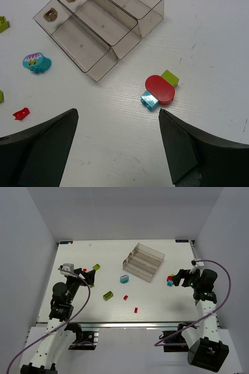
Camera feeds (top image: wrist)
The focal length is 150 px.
How far should the end effector advance along its axis to be level with the small cyan brick near (149, 100)?
Answer: 9.9 cm ahead.
The small cyan brick near (149, 100) - right of the hand or not?
Answer: yes
To center the gripper on the lime brick near (170, 78), go left or right?
Answer: Hmm, right.
How far should I advance the hand so its fingertips are level with the lime brick near (170, 78)?
Answer: About 13.3 cm, forward only.
